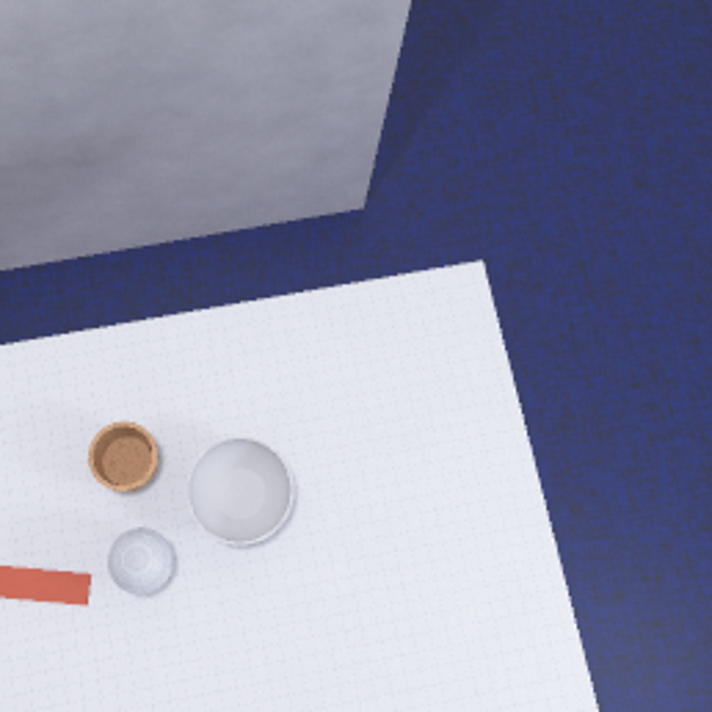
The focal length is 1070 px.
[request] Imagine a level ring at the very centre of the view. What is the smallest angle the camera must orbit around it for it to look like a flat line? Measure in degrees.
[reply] 75
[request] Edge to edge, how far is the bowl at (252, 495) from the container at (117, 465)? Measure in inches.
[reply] 1.2
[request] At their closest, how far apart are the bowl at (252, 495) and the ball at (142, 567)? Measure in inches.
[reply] 1.2
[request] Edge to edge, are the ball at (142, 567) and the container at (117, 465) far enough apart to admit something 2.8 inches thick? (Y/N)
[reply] N
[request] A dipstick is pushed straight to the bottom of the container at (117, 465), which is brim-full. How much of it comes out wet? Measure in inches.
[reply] 1.3
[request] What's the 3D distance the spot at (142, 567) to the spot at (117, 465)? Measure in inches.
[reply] 4.4
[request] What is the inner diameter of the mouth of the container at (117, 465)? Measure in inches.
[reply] 2.1
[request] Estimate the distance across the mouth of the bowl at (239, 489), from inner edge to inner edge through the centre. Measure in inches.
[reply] 3.5
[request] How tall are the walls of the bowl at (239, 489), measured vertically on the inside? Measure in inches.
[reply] 1.1
